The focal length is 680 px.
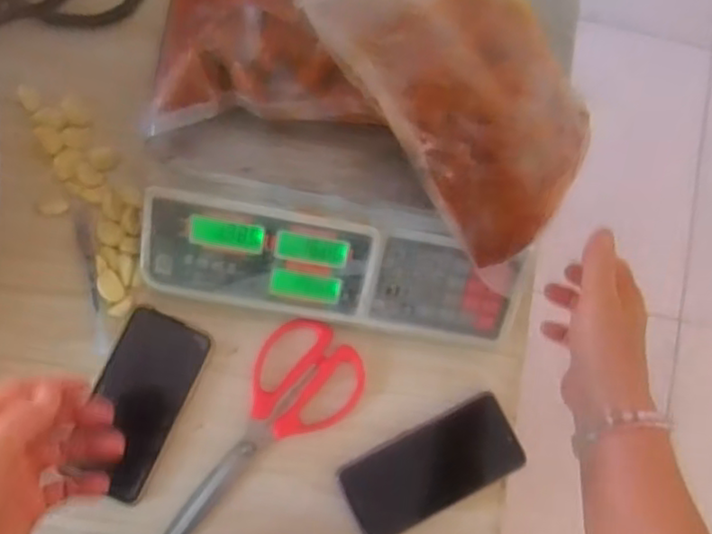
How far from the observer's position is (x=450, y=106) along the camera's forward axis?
1.527ft

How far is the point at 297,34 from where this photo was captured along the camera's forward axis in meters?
0.49

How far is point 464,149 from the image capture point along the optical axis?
1.558 ft

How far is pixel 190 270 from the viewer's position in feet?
1.91

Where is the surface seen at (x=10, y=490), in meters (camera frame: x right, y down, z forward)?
(-0.190, 0.123, 0.357)

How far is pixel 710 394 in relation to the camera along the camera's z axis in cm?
160.4

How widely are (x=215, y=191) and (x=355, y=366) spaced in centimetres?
19.8

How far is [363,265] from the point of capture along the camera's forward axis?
58.3 cm

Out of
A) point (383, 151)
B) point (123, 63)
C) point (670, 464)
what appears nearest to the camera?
point (670, 464)

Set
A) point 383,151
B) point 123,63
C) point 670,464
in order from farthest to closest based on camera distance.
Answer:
point 123,63 > point 383,151 > point 670,464

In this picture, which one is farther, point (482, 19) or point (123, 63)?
point (123, 63)

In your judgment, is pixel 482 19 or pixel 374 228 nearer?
pixel 482 19

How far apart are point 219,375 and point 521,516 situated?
0.86m

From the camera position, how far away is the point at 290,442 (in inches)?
23.38

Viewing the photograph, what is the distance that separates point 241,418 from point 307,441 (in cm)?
6.2

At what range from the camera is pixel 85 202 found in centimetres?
61.9

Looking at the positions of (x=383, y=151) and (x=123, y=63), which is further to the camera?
(x=123, y=63)

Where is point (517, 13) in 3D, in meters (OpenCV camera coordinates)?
(0.101, -0.158, 0.460)

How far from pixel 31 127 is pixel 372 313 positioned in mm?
353

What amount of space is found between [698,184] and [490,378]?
4.152ft

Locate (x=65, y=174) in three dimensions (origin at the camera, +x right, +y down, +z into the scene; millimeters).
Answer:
(-263, -80, 621)

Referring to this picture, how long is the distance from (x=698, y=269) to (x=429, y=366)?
1180 mm

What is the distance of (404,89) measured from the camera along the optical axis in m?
0.46
